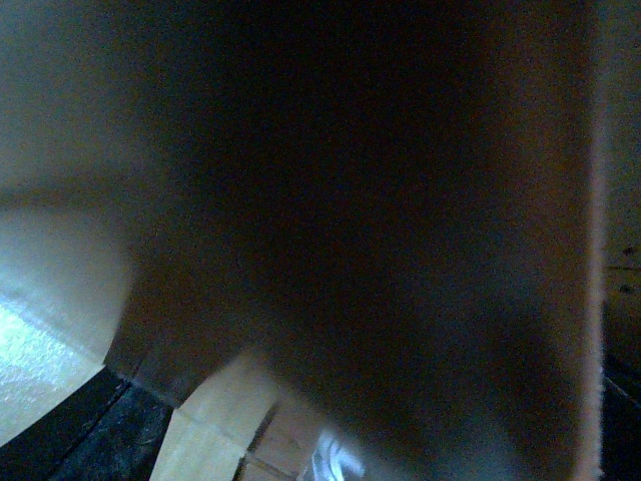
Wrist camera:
Let me know the depth of the point at (539, 53). I need it in mm. Digits only.
Answer: 97
Guess how far the point at (134, 396) is from the lens. I need it in mm. Digits only.
Answer: 75
what depth is the point at (454, 72) at
I need it in mm. Digits only.
Answer: 88
What's the z-distance of the point at (482, 116) from the camera (mm)? Digits only.
Answer: 94
Need depth of the point at (454, 25) from the camera. I need it in mm. Digits only.
Answer: 84
How far from the camera would you say the point at (429, 34) is (mm)? Digits only.
Answer: 83
Calculate the distance from the point at (454, 72) to the point at (539, 53). I need it in mm. Digits only.
Answer: 28
